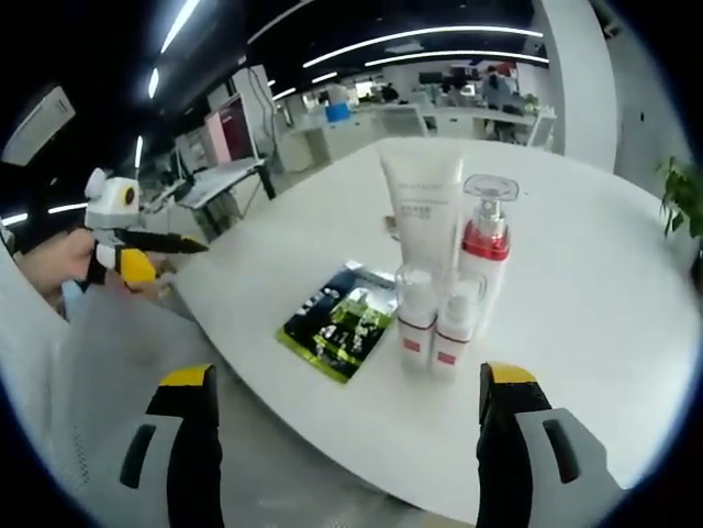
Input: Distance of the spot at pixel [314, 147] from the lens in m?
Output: 3.222 meters.
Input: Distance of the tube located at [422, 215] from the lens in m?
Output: 0.166 meters.
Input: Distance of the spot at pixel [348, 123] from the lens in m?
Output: 2.472 meters.
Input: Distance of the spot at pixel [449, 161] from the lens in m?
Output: 0.134 meters.
